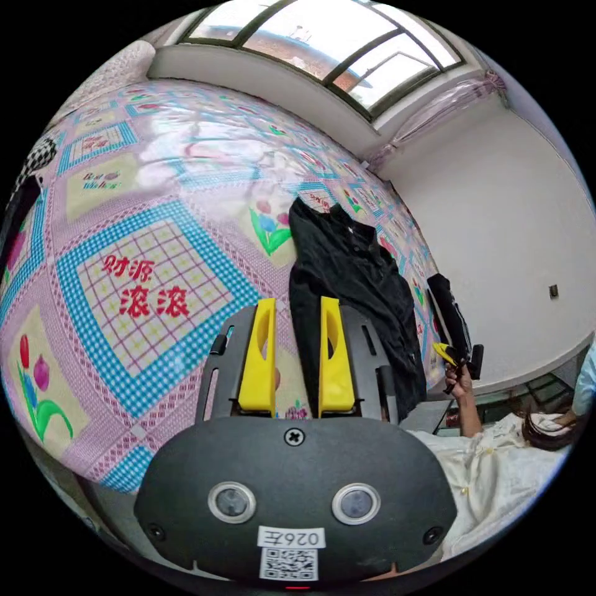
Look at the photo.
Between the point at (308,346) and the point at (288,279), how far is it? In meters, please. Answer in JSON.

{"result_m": 0.136}

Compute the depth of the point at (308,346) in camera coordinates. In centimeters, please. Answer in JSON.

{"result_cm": 28.5}

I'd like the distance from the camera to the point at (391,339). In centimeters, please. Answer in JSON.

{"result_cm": 42.2}

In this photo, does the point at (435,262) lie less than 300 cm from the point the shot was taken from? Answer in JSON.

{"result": true}

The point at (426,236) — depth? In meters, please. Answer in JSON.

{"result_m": 1.466}

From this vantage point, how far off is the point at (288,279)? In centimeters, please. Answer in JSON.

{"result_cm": 34.1}

